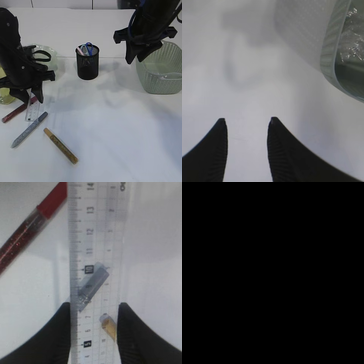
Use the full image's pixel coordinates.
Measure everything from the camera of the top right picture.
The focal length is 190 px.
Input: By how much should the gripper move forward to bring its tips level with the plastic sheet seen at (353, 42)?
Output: 141mm.
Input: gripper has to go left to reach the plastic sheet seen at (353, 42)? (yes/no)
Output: No.
